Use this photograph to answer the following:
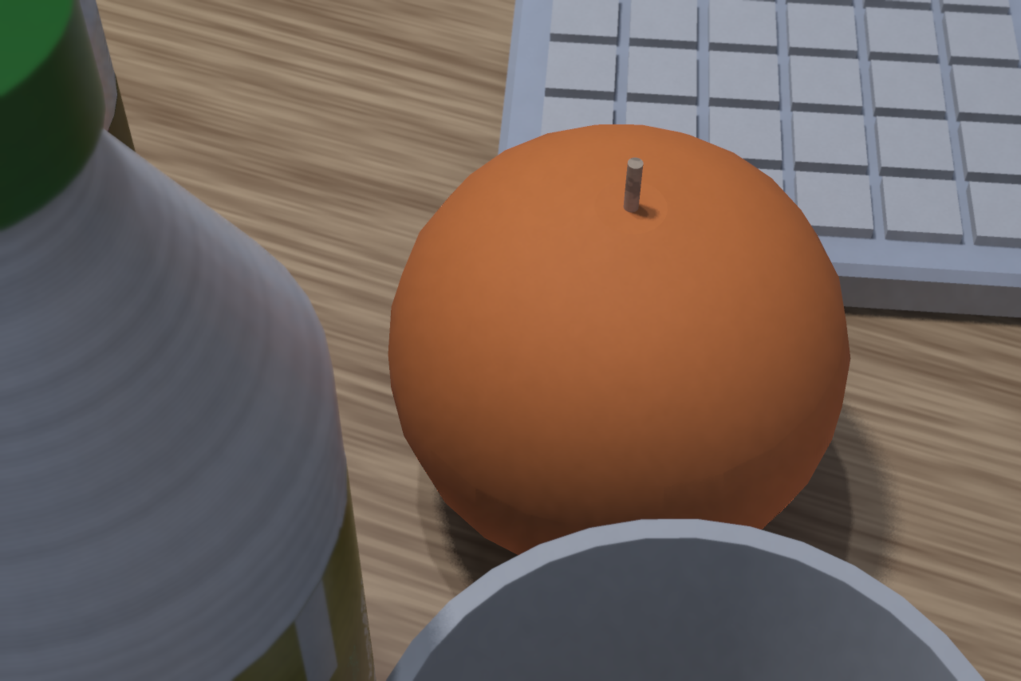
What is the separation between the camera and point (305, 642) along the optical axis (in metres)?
0.18

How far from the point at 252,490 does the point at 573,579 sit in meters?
0.07

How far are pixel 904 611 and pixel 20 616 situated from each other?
0.11 m

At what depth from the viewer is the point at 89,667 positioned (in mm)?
153

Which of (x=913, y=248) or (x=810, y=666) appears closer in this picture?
(x=810, y=666)

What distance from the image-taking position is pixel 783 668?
0.735ft

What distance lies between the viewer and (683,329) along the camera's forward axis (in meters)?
0.25

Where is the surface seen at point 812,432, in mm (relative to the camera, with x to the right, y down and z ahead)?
(51, 16, 262)

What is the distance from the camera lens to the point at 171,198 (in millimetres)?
155

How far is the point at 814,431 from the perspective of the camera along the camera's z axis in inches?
10.33

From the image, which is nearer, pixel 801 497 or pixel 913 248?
pixel 801 497

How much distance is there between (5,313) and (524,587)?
93 mm

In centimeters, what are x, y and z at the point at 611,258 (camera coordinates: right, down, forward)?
(1.6, -1.3, 25.0)

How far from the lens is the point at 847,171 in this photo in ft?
1.14

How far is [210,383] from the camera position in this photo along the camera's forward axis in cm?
15.2

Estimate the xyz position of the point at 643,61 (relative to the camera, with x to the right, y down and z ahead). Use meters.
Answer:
(0.031, -0.066, 0.365)

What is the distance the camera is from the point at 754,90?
1.180 feet

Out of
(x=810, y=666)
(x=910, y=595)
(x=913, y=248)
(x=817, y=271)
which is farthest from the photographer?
(x=913, y=248)

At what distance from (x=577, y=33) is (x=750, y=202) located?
0.12 meters

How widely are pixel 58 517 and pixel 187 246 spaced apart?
29 millimetres

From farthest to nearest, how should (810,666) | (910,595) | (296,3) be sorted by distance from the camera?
(296,3) > (910,595) > (810,666)

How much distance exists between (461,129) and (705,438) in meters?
0.15

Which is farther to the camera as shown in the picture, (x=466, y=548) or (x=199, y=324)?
(x=466, y=548)
